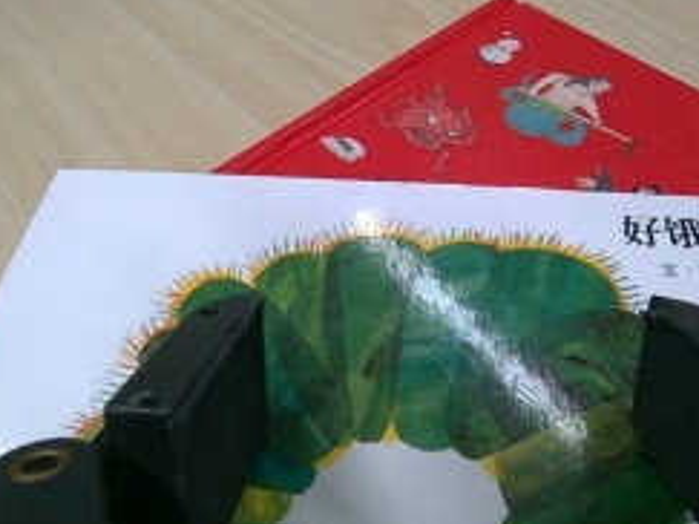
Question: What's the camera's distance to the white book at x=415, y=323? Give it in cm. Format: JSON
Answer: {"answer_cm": 11}

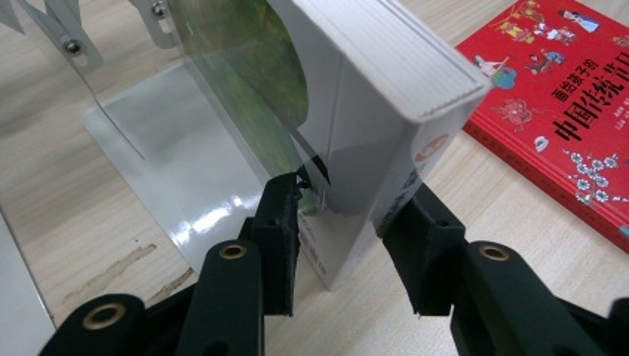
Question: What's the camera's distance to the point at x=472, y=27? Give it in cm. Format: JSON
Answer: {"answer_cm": 26}

